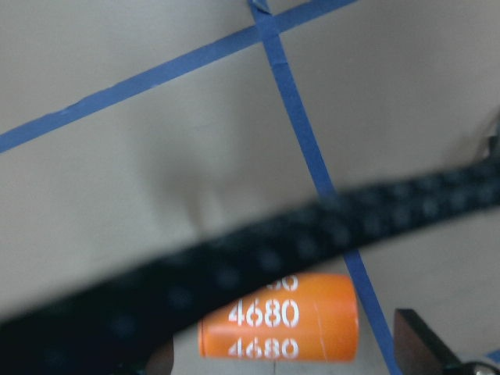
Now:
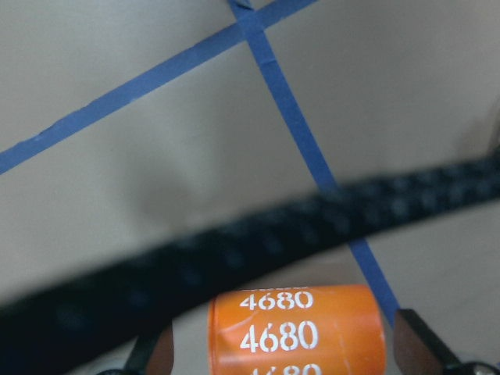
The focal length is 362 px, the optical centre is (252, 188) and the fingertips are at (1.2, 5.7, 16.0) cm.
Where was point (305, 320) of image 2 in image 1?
[288, 300]
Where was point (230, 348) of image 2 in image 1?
[219, 319]
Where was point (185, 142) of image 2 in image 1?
[198, 129]
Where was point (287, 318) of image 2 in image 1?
[273, 296]
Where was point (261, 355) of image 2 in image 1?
[246, 328]
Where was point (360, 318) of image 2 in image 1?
[338, 303]
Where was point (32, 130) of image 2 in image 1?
[60, 104]
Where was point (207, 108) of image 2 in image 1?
[221, 100]
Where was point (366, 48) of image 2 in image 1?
[370, 59]
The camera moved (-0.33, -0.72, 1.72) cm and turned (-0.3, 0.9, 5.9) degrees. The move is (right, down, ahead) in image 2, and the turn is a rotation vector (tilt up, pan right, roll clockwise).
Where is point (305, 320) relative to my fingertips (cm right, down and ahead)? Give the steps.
Match in image 1: (288, 300)
Lens distortion: small
Corrected for the turn = (288, 300) rotated by (0.3, -0.9, -5.9) degrees = (293, 294)
Shift in y = 294 - 320 = -26 px
Pixels from centre = 294 - 188 = 106 px
Depth = (focal length * move down - pixels from centre * move ahead) / shift = (362 * (-0.72) - 106 * 1.72) / (-26) = (-260.64 - 182.32) / (-26) = -442.96 / (-26) = 17.0 cm
Right of the camera = (x - centre x) * depth / focal length = (305 - 252) * 17.0 / 362 = 2.5 cm
Down from the camera = (y - centre y) * depth / focal length = (320 - 188) * 17.0 / 362 = 6.2 cm
From the fingertips = (right, down, depth) - fingertips = (2.5, 6.2, 17.0) - (1.2, 5.7, 16.0) = (1.3, 0.5, 1.0) cm
Would the fingertips close on that exact spot? maybe
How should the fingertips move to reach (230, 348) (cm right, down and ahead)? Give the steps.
Match in image 1: (219, 319)
Lens distortion: small
Corrected for the turn = (219, 319) rotated by (0.3, -0.9, -5.9) degrees = (227, 320)
Shift in y = 320 - 348 = -28 px
Pixels from centre = 320 - 188 = 132 px
Depth = (focal length * move down - pixels from centre * move ahead) / shift = (362 * (-0.72) - 132 * 1.72) / (-28) = (-260.64 - 227.04) / (-28) = -487.68 / (-28) = 17.4 cm
Right of the camera = (x - centre x) * depth / focal length = (230 - 252) * 17.4 / 362 = -1.1 cm
Down from the camera = (y - centre y) * depth / focal length = (348 - 188) * 17.4 / 362 = 7.7 cm
From the fingertips = (right, down, depth) - fingertips = (-1.1, 7.7, 17.4) - (1.2, 5.7, 16.0) = (-2.3, 2.0, 1.4) cm
Would the fingertips close on that exact spot? no
